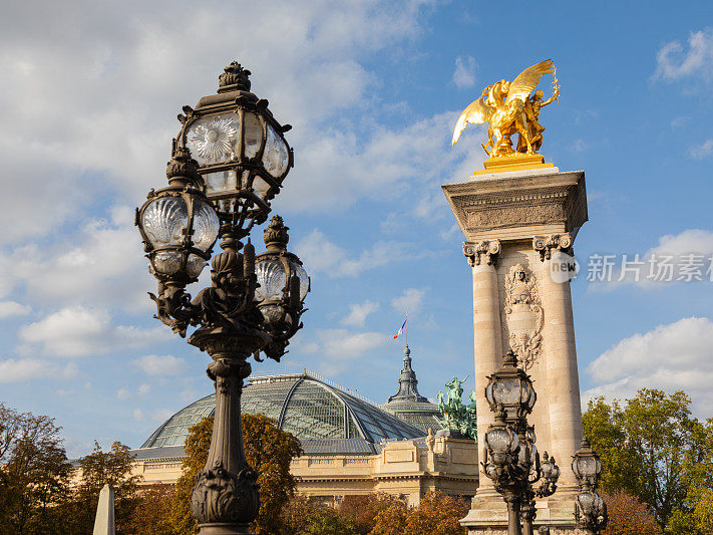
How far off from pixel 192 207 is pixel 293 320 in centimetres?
197

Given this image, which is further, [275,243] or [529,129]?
[529,129]

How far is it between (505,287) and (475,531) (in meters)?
6.72

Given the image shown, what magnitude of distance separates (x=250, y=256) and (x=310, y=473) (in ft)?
232

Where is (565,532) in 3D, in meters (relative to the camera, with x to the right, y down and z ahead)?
(5.23, 6.64, 20.66)

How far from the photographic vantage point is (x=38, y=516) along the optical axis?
42952mm

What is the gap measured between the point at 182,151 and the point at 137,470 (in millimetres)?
76610

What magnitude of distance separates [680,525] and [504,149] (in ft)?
104

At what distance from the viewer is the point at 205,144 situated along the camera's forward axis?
772 cm

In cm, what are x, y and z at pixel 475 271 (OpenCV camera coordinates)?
(341, 11, 2358)

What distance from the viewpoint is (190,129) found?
7.74m

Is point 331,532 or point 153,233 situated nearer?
point 153,233

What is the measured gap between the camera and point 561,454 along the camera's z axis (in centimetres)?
2144

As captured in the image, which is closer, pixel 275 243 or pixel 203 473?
pixel 203 473

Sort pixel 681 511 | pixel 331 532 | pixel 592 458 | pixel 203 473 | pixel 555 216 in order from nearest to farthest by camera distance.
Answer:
pixel 203 473 → pixel 592 458 → pixel 555 216 → pixel 681 511 → pixel 331 532

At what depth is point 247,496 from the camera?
6230 mm

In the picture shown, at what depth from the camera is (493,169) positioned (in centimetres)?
2443

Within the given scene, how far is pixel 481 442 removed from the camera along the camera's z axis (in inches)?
831

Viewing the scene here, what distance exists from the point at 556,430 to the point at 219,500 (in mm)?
17038

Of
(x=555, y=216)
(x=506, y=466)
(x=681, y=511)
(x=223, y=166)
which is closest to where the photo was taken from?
(x=223, y=166)

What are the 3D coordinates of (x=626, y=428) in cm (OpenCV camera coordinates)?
(1706, 1015, 5202)

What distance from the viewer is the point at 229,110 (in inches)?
301

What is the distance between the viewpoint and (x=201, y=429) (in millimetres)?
44184
